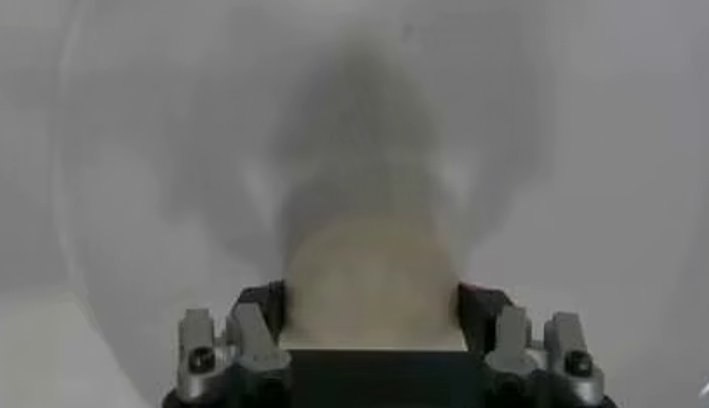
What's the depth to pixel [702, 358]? Approximately 27.5 cm.
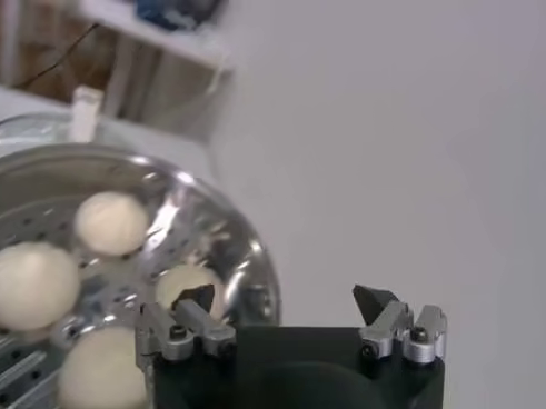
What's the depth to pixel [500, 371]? Approximately 33.9 cm.
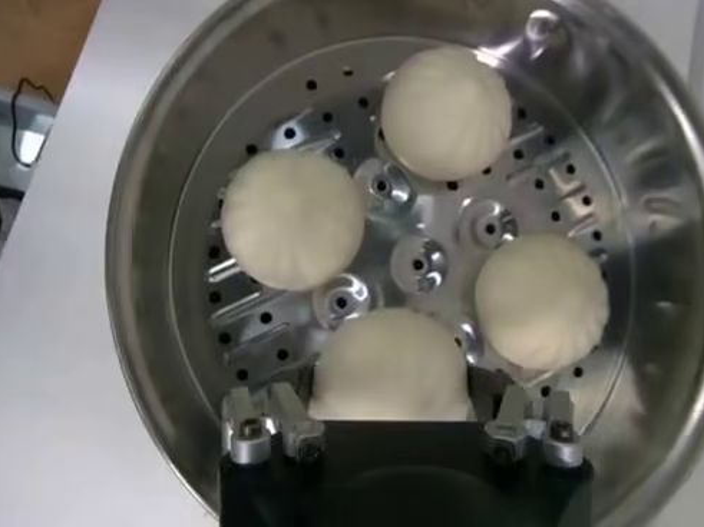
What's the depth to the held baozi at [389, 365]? Approximately 23.1 cm.
